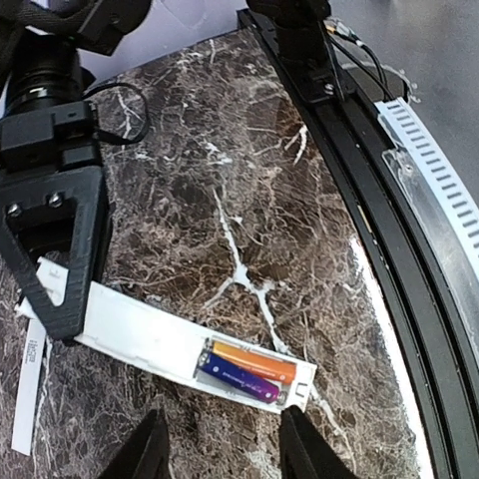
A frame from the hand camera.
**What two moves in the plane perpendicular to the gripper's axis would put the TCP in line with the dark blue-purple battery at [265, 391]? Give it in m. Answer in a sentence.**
Move the gripper 0.02 m right and 0.04 m down.

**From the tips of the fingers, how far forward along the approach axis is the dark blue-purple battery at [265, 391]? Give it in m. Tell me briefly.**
Approximately 0.05 m.

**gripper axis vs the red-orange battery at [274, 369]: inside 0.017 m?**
no

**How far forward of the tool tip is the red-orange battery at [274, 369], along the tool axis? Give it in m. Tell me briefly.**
About 0.05 m, forward only.

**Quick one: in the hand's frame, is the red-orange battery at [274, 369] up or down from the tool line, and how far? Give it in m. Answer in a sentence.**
The gripper's vertical error to the red-orange battery at [274, 369], expressed in its own frame, is 0.03 m down.

